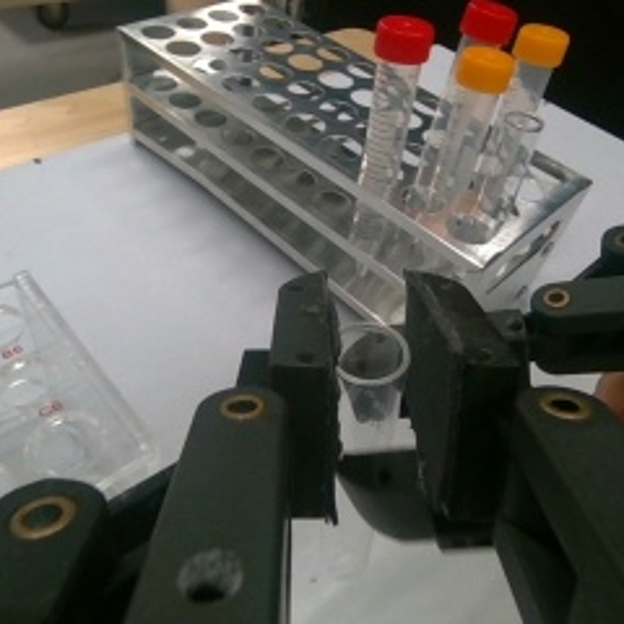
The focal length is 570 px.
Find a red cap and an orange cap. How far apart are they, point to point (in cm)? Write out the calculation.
Red cap: pixel (404, 32), depth ~ 20.1 cm
Orange cap: pixel (542, 45), depth ~ 23.6 cm
Difference across the image ~ 6.5 cm
Depth difference = 23.6 - 20.1 = 3.5 cm
Total distance = sqrt(difference across the image**2 + depth difference**2) = sqrt(6.5**2 + 3.5**2) = 7.4 cm
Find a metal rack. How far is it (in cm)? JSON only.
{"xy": [250, 89], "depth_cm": 28.2}
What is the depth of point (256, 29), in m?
0.332
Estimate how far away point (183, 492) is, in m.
0.058
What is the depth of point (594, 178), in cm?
41.8
